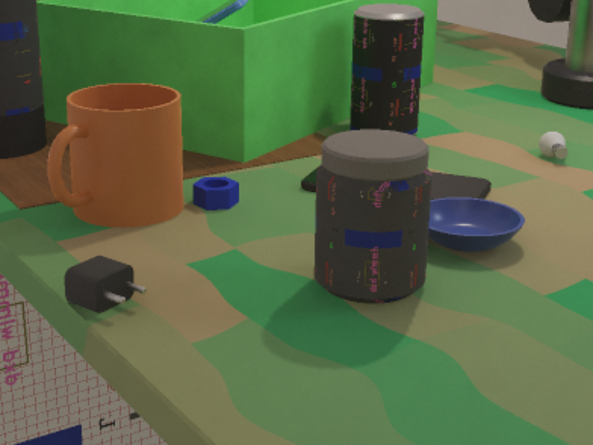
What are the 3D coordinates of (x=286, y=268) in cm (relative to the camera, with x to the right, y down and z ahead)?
(-0.7, 3.2, 72.9)

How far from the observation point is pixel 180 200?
2.702ft

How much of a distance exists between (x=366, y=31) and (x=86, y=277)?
1.439ft

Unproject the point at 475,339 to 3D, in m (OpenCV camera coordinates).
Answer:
(0.107, 0.070, 0.634)

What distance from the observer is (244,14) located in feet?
4.374

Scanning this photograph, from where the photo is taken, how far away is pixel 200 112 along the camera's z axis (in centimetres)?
95.8

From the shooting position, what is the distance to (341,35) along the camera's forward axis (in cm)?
104.5

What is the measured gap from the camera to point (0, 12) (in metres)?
0.906

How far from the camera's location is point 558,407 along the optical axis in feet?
1.847

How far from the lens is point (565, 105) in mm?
1148

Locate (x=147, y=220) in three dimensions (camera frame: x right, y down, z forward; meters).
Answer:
(-0.113, -0.002, 0.797)

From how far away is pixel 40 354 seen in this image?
167.1 centimetres

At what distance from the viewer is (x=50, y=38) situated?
1.036 metres
